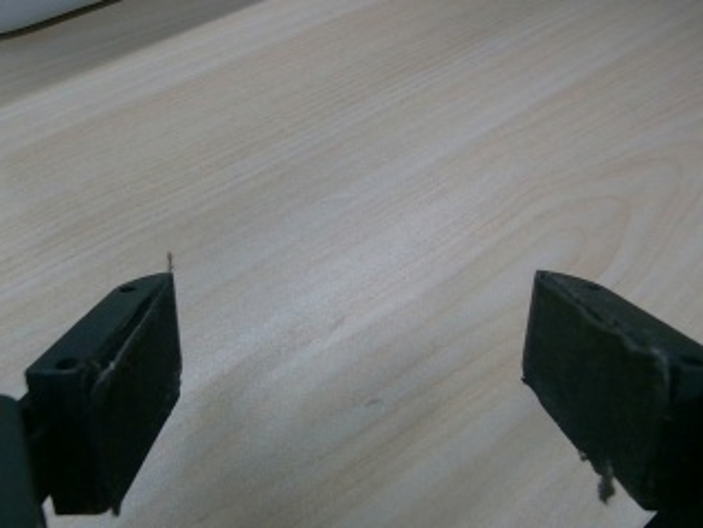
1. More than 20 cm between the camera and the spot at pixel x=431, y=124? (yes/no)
no
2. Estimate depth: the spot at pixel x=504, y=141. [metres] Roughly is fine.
0.17 m
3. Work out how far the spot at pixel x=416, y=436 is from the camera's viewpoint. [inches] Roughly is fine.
5 in
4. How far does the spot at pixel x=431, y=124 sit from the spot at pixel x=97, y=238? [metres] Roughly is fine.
0.12 m
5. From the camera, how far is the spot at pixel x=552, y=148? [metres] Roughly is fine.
0.17 m
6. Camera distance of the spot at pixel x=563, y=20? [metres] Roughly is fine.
0.21 m
